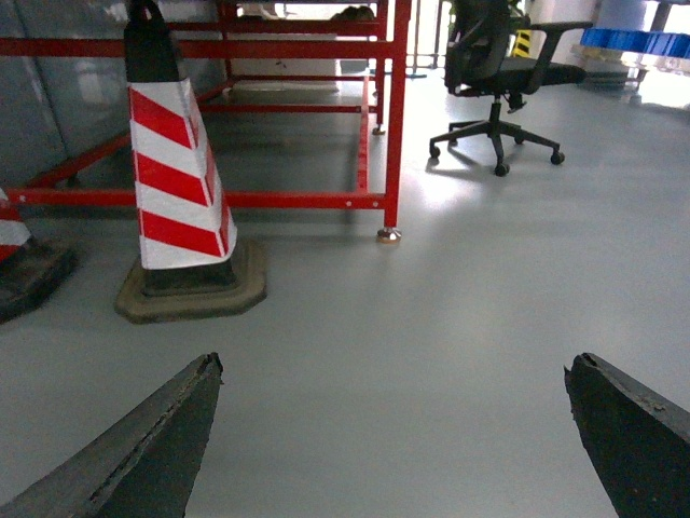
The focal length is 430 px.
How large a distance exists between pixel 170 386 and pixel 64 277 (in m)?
1.336

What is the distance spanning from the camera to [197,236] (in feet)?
3.387

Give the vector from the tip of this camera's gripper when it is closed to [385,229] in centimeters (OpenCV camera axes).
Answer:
(9.5, -14.7, 128.2)

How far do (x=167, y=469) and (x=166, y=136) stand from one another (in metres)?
0.985

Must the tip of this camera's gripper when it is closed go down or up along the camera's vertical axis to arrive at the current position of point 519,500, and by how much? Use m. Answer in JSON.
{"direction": "down", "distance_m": 0.344}

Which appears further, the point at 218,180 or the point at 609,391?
the point at 218,180

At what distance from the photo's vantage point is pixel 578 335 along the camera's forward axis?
1002 millimetres

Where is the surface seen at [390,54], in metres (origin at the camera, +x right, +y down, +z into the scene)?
(0.096, -0.538, 1.081)

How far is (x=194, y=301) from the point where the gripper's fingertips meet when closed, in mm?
1034

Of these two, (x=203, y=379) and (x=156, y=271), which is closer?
(x=203, y=379)

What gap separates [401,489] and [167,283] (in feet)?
2.380

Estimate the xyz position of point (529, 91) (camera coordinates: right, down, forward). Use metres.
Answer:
(0.762, -0.762, 1.849)

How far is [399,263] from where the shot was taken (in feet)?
4.187

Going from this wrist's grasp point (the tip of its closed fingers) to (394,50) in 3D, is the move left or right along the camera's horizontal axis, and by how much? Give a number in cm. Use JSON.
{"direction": "right", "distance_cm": 9.4}

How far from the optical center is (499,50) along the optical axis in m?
1.782

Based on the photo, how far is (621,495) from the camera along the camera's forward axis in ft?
0.268

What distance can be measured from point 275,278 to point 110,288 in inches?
17.37

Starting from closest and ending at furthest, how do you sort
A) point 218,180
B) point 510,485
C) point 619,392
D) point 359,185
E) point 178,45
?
point 619,392 < point 510,485 < point 178,45 < point 218,180 < point 359,185

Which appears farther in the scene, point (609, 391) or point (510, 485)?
point (510, 485)

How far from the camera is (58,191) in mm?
1345

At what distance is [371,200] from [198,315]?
60.7cm

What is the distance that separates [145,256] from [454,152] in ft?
5.601

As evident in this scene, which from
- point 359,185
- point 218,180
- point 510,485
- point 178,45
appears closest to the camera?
point 510,485

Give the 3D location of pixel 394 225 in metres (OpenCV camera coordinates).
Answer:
(0.131, -0.137, 1.374)

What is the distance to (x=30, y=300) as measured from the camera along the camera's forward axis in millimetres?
1051

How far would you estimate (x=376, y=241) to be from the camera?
4.595ft

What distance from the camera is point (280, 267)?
49.46 inches
